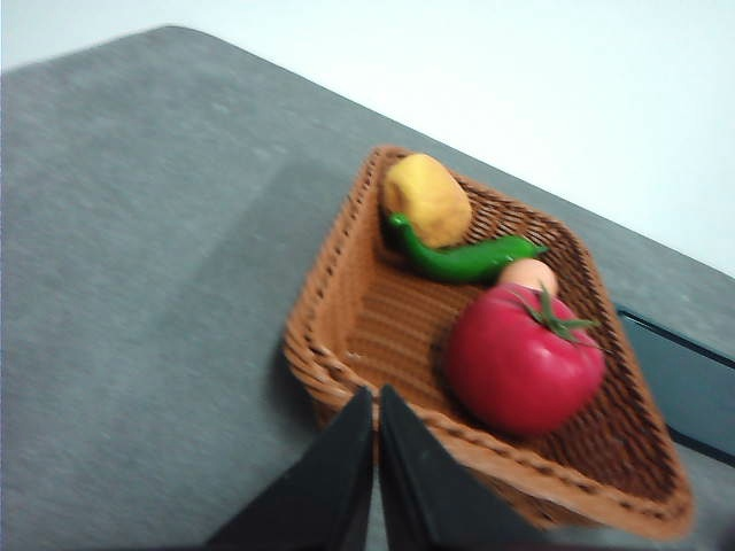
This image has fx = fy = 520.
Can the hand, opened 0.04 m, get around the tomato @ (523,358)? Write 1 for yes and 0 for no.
0
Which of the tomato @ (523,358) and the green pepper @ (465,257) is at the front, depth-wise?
tomato
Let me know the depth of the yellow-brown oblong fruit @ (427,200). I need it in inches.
14.1
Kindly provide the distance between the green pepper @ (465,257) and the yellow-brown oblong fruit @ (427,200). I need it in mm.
62
